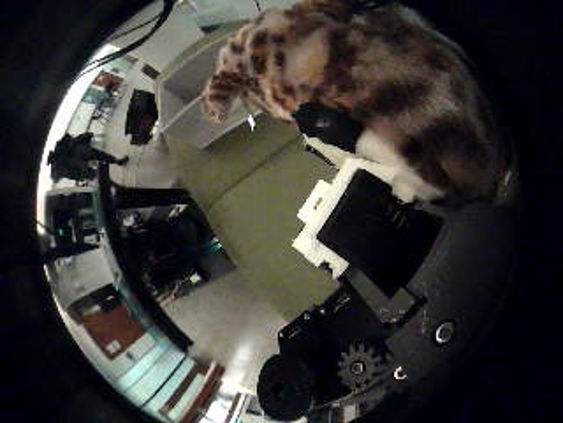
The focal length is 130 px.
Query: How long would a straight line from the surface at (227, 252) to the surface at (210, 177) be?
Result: 26.1 centimetres
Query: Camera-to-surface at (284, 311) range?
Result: 39.0 centimetres
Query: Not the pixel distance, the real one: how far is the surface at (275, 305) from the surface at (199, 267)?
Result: 42.8 centimetres
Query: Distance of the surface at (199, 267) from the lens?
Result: 56.2 centimetres
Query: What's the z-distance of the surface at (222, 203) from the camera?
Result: 39.6 centimetres
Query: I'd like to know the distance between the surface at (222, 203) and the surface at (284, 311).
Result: 43.0 centimetres
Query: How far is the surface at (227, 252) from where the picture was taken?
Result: 41.6 centimetres
